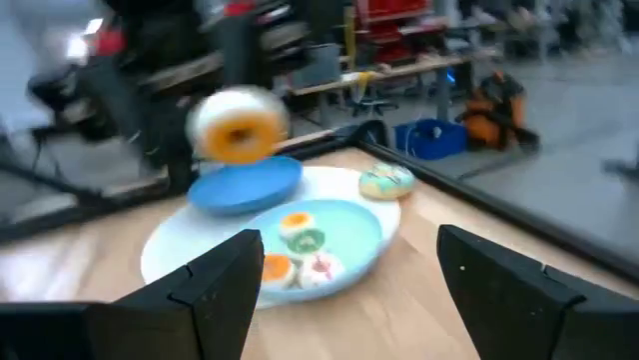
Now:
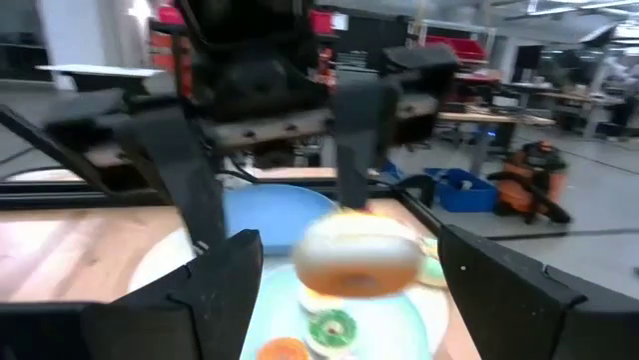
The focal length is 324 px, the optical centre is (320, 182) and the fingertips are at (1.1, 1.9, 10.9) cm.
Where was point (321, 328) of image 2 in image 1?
[297, 243]
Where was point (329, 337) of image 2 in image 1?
[304, 247]
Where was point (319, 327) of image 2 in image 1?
[296, 243]
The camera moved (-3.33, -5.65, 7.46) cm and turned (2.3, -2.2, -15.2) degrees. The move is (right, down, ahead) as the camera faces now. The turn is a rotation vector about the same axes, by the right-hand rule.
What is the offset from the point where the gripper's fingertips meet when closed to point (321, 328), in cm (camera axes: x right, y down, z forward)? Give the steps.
Same point in image 1: (297, 243)
Lens distortion: small
With the camera's turn undone = (297, 243) rotated by (-2.3, 2.2, 15.2) degrees = (292, 250)
Parallax in y = 250 - 328 = -78 px
Pixels from centre = 250 - 182 = 68 px
Depth = (focal length · move down - pixels from centre · move ahead) / parallax = (324 · (-5.65) - 68 · 7.46) / (-78) = (-1830.6 - 507.28) / (-78) = -2337.88 / (-78) = 30.0 cm
Right of the camera = (x - centre x) · depth / focal length = (321 - 320) · 30.0 / 324 = 0.1 cm
Down from the camera = (y - centre y) · depth / focal length = (328 - 182) · 30.0 / 324 = 13.5 cm
From the fingertips = (right, down, depth) - fingertips = (0.1, 13.5, 30.0) - (1.1, 1.9, 10.9) = (-1.0, 11.6, 19.1) cm
Between the fingers? no
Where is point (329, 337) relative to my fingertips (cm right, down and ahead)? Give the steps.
Same point in image 1: (304, 247)
Lens distortion: small
With the camera's turn undone = (304, 247) rotated by (-2.3, 2.2, 15.2) degrees = (298, 255)
Parallax in y = 255 - 337 = -82 px
Pixels from centre = 255 - 182 = 73 px
Depth = (focal length · move down - pixels from centre · move ahead) / parallax = (324 · (-5.65) - 73 · 7.46) / (-82) = (-1830.6 - 544.58) / (-82) = -2375.18 / (-82) = 29.0 cm
Right of the camera = (x - centre x) · depth / focal length = (329 - 320) · 29.0 / 324 = 0.8 cm
Down from the camera = (y - centre y) · depth / focal length = (337 - 182) · 29.0 / 324 = 13.9 cm
From the fingertips = (right, down, depth) - fingertips = (0.8, 13.9, 29.0) - (1.1, 1.9, 10.9) = (-0.3, 12.0, 18.1) cm
Between the fingers? no
